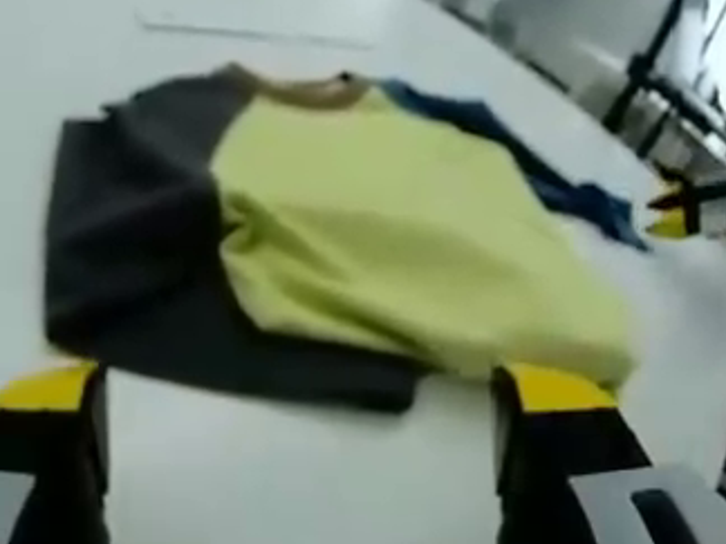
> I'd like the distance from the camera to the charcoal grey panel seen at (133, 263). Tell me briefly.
Roughly 18.8 centimetres from the viewpoint.
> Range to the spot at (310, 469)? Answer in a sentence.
The camera is 17.1 centimetres from the spot at (310, 469).
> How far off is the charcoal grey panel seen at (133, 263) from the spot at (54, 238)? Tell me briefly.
Estimated: 3.8 centimetres.
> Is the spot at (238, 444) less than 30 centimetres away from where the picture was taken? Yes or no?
Yes.
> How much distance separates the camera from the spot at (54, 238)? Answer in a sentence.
That's 17.6 centimetres.
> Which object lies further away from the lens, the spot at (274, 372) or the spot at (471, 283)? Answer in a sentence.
The farther one is the spot at (471, 283).
